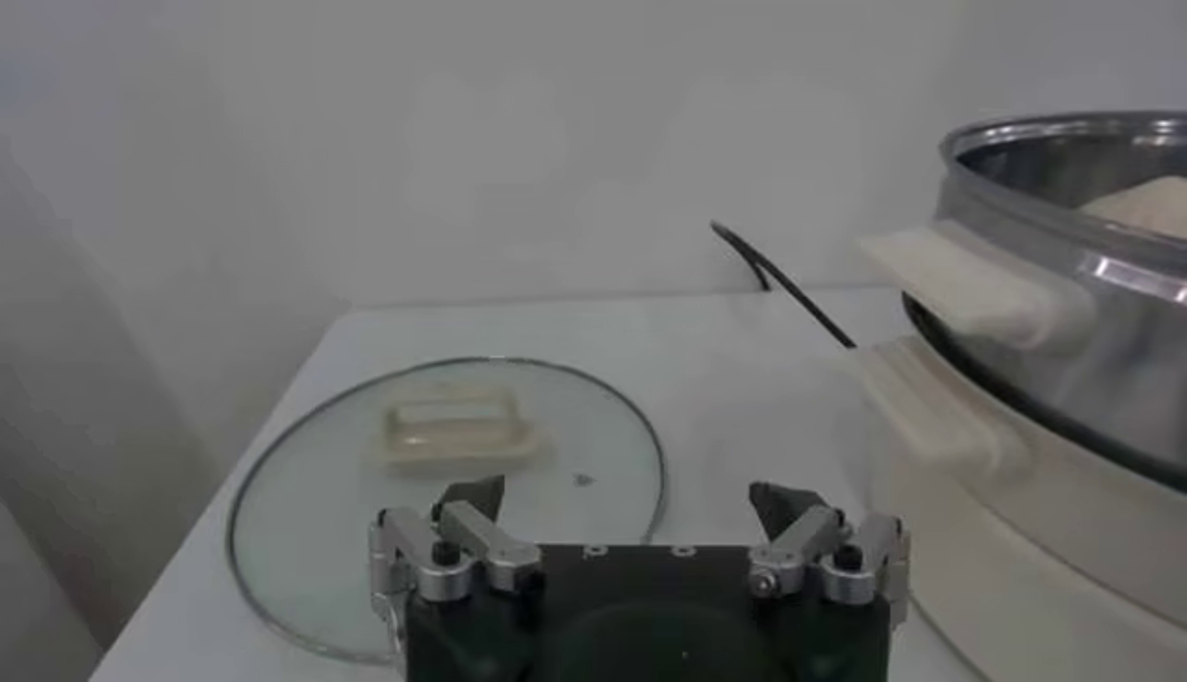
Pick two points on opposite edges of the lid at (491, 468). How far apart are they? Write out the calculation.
Actual span ≈ 28.2 cm
Opposite edges: (240, 585), (630, 404)
Span in the image = √((630 − 240)² + (585 − 404)²) = 430 px
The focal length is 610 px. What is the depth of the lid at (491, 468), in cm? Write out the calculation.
Depth = focal length × actual span / span in the image = 610 × 28.2 / 430 = 40.0 cm
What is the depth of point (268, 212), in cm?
58.5
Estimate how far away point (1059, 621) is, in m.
0.24
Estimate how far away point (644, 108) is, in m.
0.56
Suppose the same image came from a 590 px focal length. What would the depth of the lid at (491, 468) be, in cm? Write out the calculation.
Depth = focal length × actual span / span in the image = 590 × 28.2 / 430 = 38.7 cm
